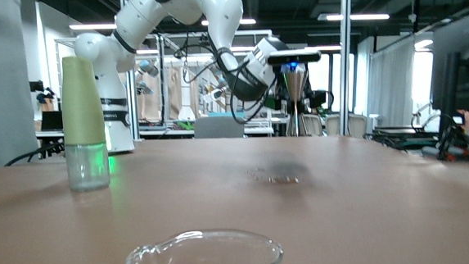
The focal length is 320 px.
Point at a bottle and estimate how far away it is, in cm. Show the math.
Location: (83, 120)
Edge pixels: (75, 56), (90, 189)
Span in pixels = sqrt((90 - 75)^2 + (189 - 56)^2) = 134 px
Real span ≈ 23.4 cm
Depth = focal length * real span / span in pixels = 320 * 23.4 / 134 = 55.9 cm
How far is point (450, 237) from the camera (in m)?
0.336
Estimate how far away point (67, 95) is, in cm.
54.9
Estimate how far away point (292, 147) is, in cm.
125.0
